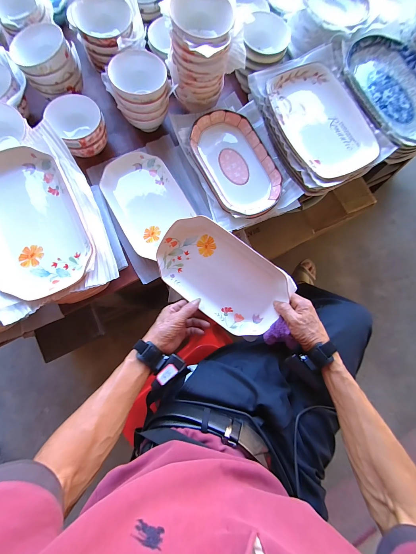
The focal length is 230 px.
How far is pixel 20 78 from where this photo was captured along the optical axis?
0.55m

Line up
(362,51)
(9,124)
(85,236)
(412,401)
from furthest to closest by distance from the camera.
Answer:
(412,401) > (362,51) > (9,124) > (85,236)

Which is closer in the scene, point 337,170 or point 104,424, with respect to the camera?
point 104,424

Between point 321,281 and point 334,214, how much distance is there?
0.41 meters

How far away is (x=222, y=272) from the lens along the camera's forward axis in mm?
521

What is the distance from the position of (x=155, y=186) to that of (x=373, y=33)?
66.3 cm

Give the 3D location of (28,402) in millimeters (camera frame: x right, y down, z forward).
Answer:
(-758, 528, 980)

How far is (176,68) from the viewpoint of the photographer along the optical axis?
0.53 meters

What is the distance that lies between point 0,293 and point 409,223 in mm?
1671

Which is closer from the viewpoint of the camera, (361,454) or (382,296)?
(361,454)

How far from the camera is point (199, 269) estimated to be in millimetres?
526

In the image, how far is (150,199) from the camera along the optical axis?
0.61m

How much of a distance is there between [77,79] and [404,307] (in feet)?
5.08

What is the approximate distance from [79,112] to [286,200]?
532 millimetres

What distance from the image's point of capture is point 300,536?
9.78 inches

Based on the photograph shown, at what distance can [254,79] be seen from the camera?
557 mm

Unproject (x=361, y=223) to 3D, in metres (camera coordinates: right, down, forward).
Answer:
(0.727, -0.255, 1.101)

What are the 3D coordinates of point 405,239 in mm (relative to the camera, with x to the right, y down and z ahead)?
(990, -186, 1166)

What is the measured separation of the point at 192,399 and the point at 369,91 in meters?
0.85

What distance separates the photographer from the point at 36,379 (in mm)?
991

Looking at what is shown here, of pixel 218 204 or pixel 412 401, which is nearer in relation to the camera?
pixel 218 204

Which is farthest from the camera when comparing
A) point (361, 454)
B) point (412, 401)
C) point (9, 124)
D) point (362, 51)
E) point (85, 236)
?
point (412, 401)

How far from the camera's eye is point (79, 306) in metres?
0.56
